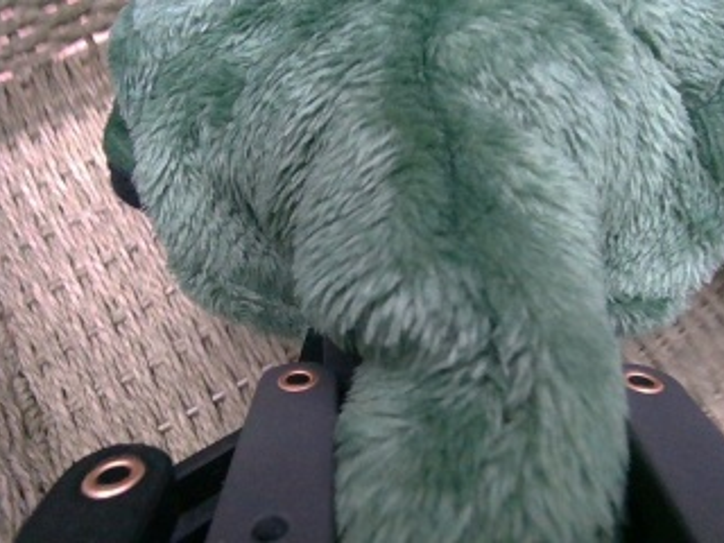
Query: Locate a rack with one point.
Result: I can't tell, because I don't see any rack.
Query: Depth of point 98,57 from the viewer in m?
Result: As far as I can tell, point 98,57 is 0.255 m from the camera.
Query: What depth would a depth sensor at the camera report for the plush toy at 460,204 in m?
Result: From where the picture was taken, the plush toy at 460,204 is about 0.072 m away.
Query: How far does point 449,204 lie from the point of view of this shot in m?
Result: The camera is separated from point 449,204 by 0.072 m.
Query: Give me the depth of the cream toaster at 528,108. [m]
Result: This photo doesn't show any cream toaster.
